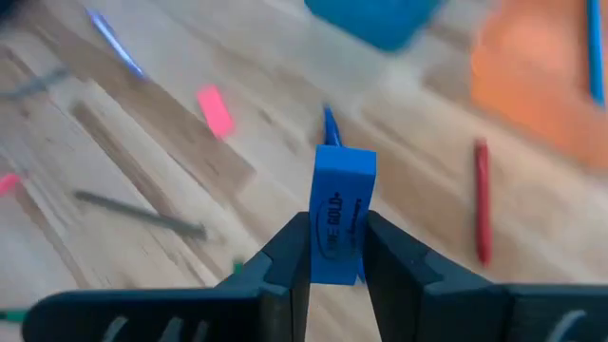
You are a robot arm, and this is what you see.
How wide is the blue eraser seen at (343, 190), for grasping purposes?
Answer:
18 mm.
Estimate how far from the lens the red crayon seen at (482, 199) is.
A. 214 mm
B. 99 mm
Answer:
A
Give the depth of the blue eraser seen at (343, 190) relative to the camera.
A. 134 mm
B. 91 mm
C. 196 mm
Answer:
B
